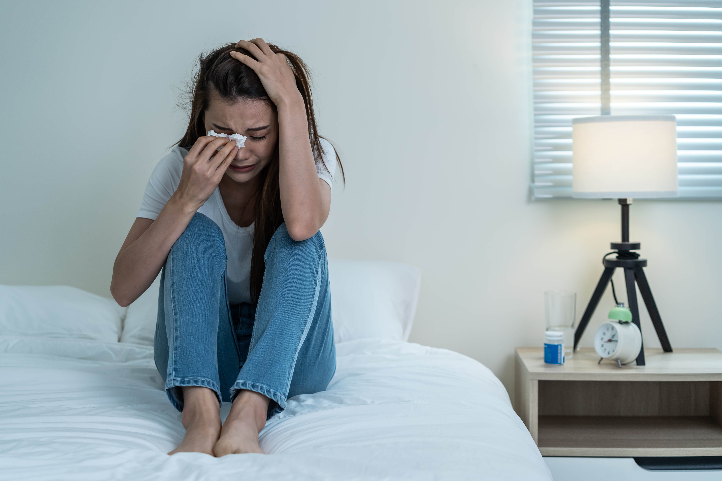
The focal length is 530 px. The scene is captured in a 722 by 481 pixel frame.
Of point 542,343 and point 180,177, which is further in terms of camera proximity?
point 542,343

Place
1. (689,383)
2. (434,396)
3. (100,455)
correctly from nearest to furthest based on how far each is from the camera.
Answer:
1. (100,455)
2. (434,396)
3. (689,383)

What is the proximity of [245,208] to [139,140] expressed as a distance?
3.35 ft

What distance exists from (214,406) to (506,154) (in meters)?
1.48

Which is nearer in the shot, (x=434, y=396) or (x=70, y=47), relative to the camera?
(x=434, y=396)

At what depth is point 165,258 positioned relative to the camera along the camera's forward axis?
109 centimetres

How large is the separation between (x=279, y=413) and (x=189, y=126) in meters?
0.72

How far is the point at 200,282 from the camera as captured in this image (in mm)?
1010

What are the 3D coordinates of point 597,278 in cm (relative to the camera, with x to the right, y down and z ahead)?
(89, 14, 201)

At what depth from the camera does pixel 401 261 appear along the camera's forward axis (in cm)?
206

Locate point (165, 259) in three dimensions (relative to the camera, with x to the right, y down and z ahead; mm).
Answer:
(-402, 40, 1100)

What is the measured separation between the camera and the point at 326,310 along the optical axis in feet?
3.72

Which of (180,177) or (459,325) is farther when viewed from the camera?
(459,325)

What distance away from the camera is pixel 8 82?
2078 mm

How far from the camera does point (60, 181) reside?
2096mm

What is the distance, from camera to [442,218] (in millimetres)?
2039

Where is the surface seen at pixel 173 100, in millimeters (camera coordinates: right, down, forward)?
(-729, -546, 2082)

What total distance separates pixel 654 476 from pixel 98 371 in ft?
5.05

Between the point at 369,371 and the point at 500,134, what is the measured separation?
111 centimetres

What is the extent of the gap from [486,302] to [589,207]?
52 cm

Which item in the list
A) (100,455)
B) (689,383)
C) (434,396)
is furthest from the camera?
(689,383)

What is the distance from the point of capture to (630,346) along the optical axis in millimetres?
1638

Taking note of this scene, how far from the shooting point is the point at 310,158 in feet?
3.82
